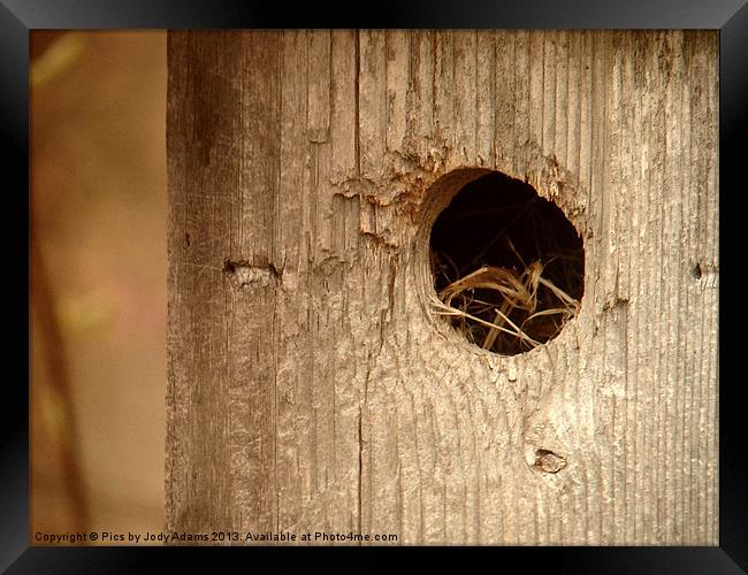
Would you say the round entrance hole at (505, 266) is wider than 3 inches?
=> No
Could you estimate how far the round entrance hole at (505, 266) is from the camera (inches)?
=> The round entrance hole at (505, 266) sits about 11 inches away.
